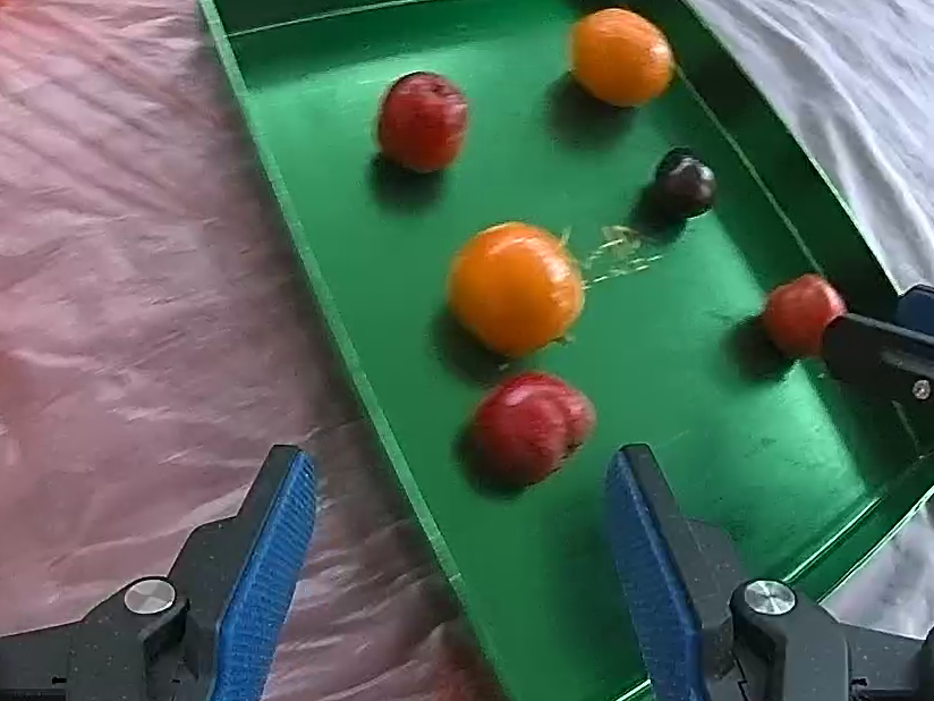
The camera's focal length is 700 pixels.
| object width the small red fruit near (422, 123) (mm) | 31 |
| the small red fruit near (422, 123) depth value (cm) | 23.5 |
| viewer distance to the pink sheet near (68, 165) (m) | 0.229 |
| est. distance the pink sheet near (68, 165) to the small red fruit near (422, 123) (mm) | 133 |
